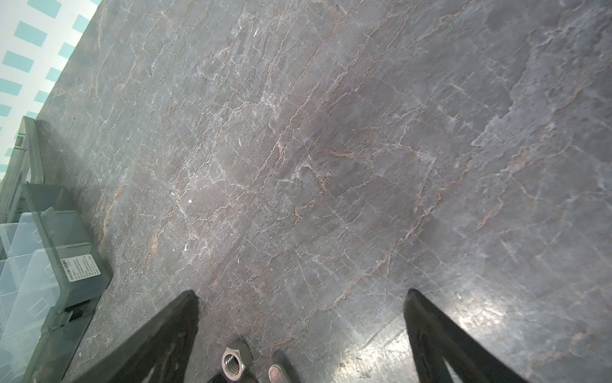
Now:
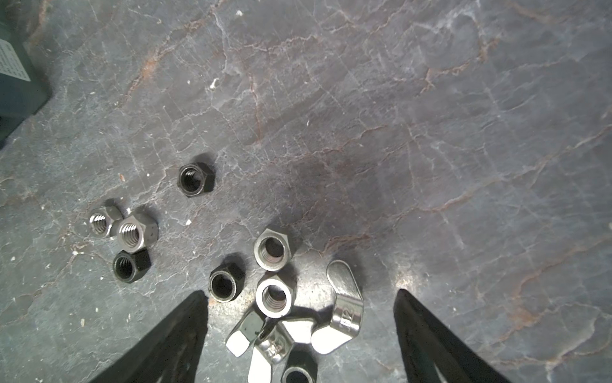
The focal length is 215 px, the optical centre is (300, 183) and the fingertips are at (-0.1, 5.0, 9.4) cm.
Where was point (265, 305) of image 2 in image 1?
out of view
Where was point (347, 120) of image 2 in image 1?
[259, 254]
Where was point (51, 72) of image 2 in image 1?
[111, 260]
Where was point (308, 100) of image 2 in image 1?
[235, 245]
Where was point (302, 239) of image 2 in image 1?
[254, 348]
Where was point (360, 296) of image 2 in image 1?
out of view
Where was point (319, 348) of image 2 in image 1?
out of view
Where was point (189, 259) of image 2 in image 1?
[194, 375]
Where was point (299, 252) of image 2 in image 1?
[255, 359]
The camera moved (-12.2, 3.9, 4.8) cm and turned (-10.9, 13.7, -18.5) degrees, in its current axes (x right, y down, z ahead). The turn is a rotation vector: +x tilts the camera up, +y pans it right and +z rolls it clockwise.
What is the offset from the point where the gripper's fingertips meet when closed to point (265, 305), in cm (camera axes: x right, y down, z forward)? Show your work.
In image 1: out of view, so can't triangulate
Depth by eye ≈ 13.6 cm
Right of the camera ≈ -2.2 cm
Down from the camera ≈ 7.2 cm
From the fingertips = (right, down, depth) - fingertips = (-2.2, 7.2, 13.6) - (-0.1, 5.0, 9.4) = (-2.1, 2.2, 4.2) cm
Between the fingers? no
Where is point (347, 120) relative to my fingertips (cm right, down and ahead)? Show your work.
In image 1: (259, 254)
Lens distortion: small
Corrected for the turn = (259, 254) rotated by (10.9, -13.7, 18.5) degrees = (190, 190)
Disparity in x = 190 - 347 = -157 px
Pixels from centre = 190 - 300 = -110 px
Depth = (focal length · move right - pixels from centre · move ahead) / disparity = (215 · (-12.2) - (-110) · 4.8) / (-157) = (-2623 - (-528)) / (-157) = -2095 / (-157) = 13.3 cm
Right of the camera ≈ 2.9 cm
Down from the camera ≈ -3.6 cm
From the fingertips = (right, down, depth) - fingertips = (2.9, -3.6, 13.3) - (-0.1, 5.0, 9.4) = (3.0, -8.6, 3.9) cm
Between the fingers? no
